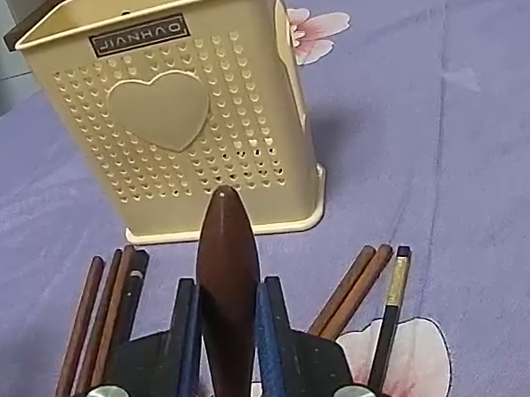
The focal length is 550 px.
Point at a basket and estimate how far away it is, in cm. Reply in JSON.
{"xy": [169, 72], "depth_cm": 27.4}
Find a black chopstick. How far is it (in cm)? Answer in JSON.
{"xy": [401, 258], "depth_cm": 27.7}
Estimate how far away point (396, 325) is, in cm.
25.0
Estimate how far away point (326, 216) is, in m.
0.330
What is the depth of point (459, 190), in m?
0.311
